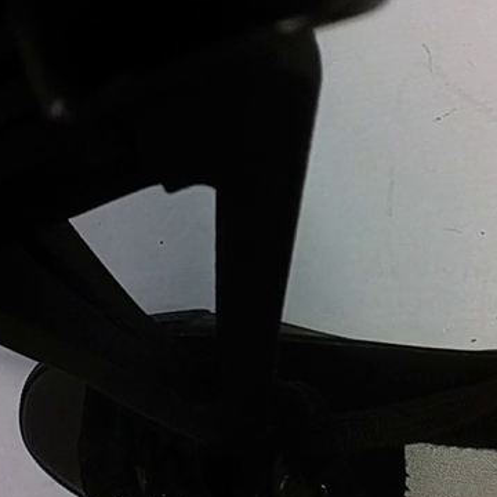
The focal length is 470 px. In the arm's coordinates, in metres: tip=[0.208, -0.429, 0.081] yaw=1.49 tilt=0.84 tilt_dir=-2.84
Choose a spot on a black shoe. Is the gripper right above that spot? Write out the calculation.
Black shoe: pixel (373, 420)
Going straight down, the gripper lands at: (311, 455)
Error right in the image ≈ 0.014 m
Error up in the image ≈ 0.008 m
Image right, in the arm's axes = (cos(yaw), sin(yaw)) = (cos(1.49), sin(1.49)) = (0.081, 0.997)
Image up, in the arm's axes = (-sin(yaw), cos(yaw)) = (-0.997, 0.081)
Move = error right · image right + error up · image up = 0.014 · (0.081, 0.997) + 0.008 · (-0.997, 0.081) = (-0.007, 0.015) m
Target = tip + move = (0.208, -0.429) + (-0.007, 0.015) = (0.201, -0.414) m
Length of the move = √((-0.007)² + 0.015²) = 0.017 m
Lined up (within 0.02 m)? 0.017 < 0.02, so yes
